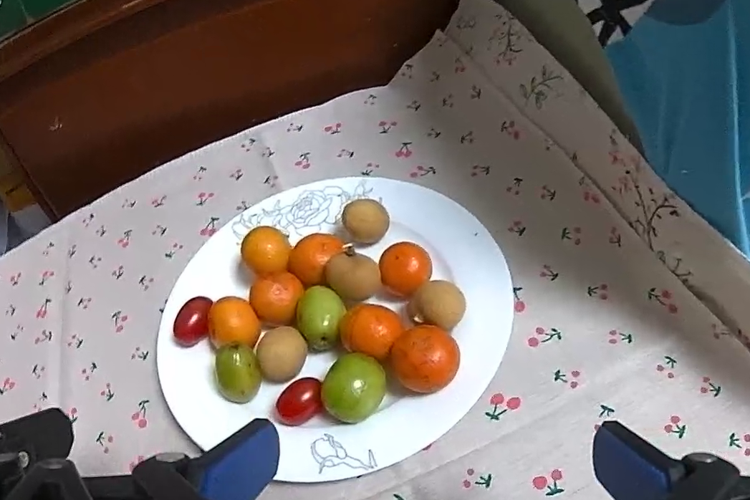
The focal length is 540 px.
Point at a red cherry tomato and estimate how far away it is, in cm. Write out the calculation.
Pixel: (297, 402)
Edges: (298, 379), (298, 425)
Size in pixels = 425 - 379 = 46 px
Actual size ≈ 2.3 cm
Depth = focal length · actual size / size in pixels = 540 · 2.3 / 46 = 27.0 cm
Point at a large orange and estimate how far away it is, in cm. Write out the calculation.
Pixel: (425, 354)
Edges: (390, 359), (459, 359)
Size in pixels = 459 - 390 = 69 px
Actual size ≈ 3.3 cm
Depth = focal length · actual size / size in pixels = 540 · 3.3 / 69 = 25.8 cm
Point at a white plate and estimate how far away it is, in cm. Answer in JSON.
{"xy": [321, 451], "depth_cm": 24.3}
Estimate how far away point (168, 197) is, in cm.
38.5
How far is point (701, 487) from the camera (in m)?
0.08
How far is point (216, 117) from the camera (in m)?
0.43
